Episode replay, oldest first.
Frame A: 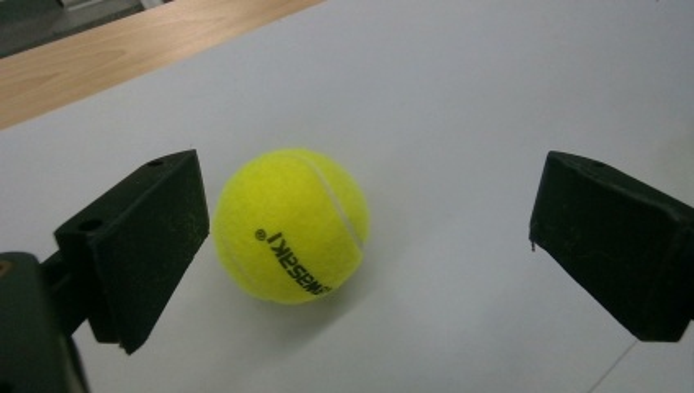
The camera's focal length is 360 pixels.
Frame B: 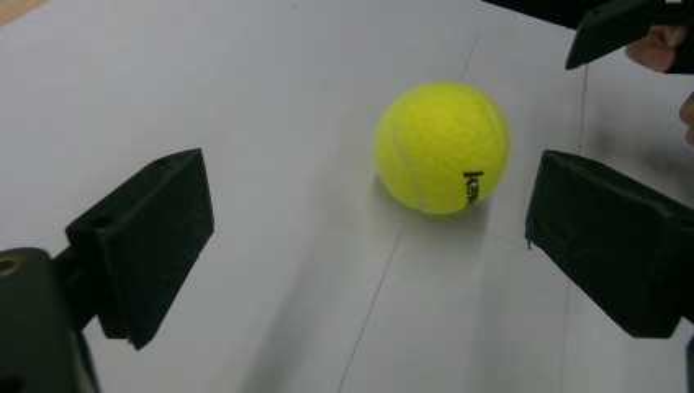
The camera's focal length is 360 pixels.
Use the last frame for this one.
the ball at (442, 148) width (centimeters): 6.4
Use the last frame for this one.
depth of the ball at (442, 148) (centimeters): 15.3
